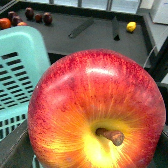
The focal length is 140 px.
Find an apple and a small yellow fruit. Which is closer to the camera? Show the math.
Apple: pixel (97, 112), depth: about 6.4 cm
Small yellow fruit: pixel (131, 26), depth: about 108.7 cm
Depths: 6.4 < 108.7
Closer: apple
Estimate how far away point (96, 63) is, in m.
0.06
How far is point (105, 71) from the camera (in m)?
0.06
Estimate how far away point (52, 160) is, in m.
0.07
